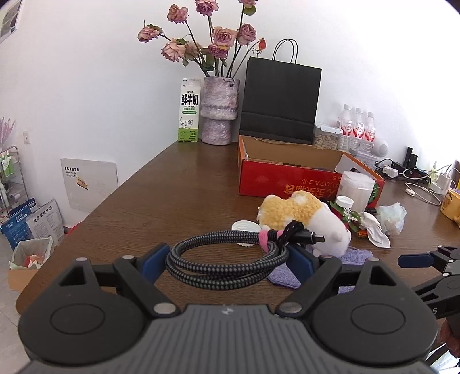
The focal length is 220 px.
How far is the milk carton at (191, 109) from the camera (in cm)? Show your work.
Real size ≈ 6.9 cm
Endpoints: (179, 109), (199, 110)
Size in pixels = √((199 − 179)² + (110 − 109)²) = 20 px
Distance = focal length × real size ÷ size in pixels = 220 × 6.9 ÷ 20 = 75.9 cm
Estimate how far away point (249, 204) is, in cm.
38.9
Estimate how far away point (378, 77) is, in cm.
65.1
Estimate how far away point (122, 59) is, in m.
0.728
